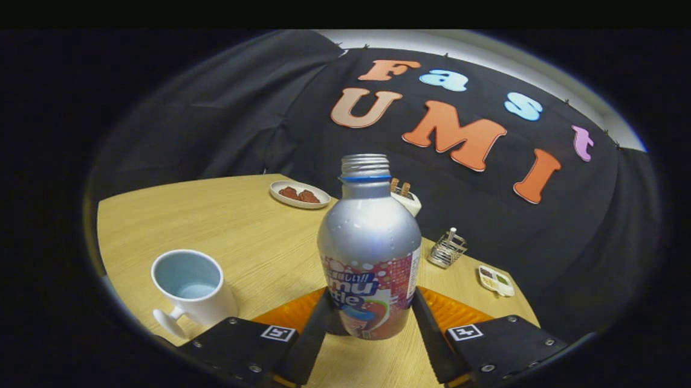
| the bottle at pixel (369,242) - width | 6.2 centimetres |
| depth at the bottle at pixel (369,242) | 10.3 centimetres |
